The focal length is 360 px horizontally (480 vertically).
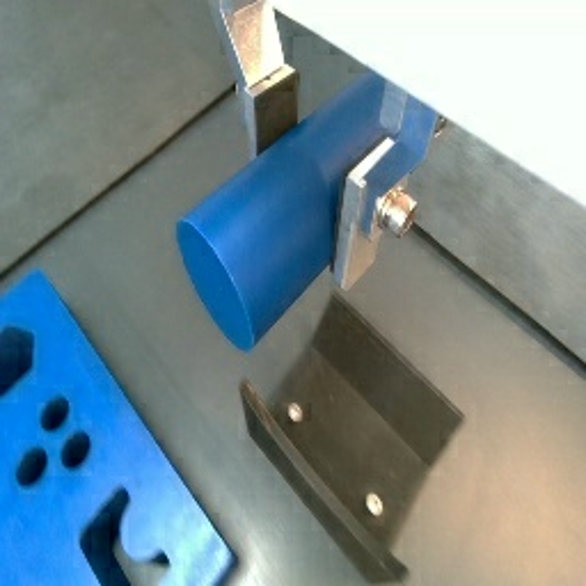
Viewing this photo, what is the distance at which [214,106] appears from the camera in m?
0.446

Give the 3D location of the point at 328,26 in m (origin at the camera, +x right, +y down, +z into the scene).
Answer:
(0.010, -0.048, 0.085)

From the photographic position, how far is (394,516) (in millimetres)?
255

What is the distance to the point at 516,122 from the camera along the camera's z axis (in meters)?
0.063

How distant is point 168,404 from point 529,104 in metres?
0.286

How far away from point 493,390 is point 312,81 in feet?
0.988

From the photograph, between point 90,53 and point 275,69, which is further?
point 90,53

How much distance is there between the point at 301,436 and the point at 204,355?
98 mm

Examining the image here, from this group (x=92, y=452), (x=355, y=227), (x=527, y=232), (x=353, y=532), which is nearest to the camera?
(x=355, y=227)

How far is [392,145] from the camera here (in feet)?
0.370

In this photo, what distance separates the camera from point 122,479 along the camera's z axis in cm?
22.2

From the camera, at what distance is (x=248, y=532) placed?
0.840 feet

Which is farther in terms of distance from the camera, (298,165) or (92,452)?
(92,452)

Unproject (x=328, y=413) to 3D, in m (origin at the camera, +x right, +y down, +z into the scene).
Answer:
(0.034, 0.070, 0.285)

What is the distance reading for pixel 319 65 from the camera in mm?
399

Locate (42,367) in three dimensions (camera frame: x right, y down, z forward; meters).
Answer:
(-0.172, 0.038, 0.251)

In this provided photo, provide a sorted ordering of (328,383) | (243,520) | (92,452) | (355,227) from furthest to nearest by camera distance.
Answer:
(328,383), (243,520), (92,452), (355,227)

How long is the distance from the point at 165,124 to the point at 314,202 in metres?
0.341

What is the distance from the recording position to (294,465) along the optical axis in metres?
0.226

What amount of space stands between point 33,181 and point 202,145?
172 millimetres

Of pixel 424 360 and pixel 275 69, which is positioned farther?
pixel 424 360

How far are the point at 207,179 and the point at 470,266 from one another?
10.99 inches

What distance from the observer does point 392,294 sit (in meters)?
0.339
